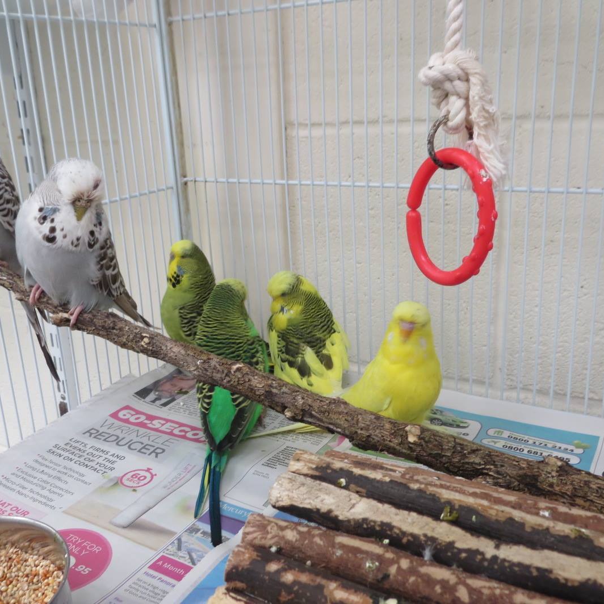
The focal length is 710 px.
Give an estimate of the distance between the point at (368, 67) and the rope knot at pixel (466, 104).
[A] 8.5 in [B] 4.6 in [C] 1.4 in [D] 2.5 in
A

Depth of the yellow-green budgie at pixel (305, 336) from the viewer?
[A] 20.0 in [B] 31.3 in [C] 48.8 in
A

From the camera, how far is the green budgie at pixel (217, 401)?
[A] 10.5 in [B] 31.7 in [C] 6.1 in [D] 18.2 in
D

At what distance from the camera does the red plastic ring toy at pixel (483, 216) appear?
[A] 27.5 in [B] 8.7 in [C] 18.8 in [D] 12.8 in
D

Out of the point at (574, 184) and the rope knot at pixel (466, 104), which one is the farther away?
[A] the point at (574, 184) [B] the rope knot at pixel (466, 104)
A

